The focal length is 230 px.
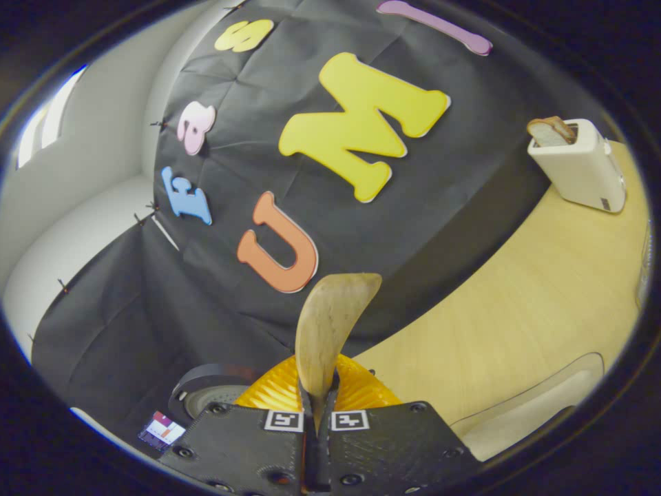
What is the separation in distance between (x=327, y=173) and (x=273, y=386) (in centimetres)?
56.1

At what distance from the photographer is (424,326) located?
56.5 cm

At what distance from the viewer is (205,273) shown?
0.928 metres

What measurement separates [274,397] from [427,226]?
0.551m

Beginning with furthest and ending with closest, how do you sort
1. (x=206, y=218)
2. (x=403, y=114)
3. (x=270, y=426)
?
(x=206, y=218) → (x=403, y=114) → (x=270, y=426)

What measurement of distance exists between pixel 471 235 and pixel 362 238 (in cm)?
29.9

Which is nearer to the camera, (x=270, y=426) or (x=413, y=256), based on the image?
(x=270, y=426)

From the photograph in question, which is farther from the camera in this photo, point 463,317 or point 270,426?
point 463,317

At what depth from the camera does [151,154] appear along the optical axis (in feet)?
2.516

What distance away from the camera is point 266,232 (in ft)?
2.380

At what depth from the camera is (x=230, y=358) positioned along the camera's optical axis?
82.5 cm

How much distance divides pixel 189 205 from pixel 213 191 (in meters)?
0.187

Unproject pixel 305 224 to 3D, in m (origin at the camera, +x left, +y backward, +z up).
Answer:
(0.072, -0.660, 0.081)

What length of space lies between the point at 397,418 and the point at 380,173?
1.782 feet

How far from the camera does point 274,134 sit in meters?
0.544

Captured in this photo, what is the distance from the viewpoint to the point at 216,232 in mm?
808

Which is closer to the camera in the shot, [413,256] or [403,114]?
[403,114]

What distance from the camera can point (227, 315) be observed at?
3.076 ft

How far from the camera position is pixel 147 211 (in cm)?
96.4

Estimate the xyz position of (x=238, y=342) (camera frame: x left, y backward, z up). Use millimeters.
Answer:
(417, -889, -484)

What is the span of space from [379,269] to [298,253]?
261 mm

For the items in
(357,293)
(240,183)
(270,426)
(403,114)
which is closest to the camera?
(270,426)

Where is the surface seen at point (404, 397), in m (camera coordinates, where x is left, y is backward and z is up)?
(-0.183, -0.398, -0.385)
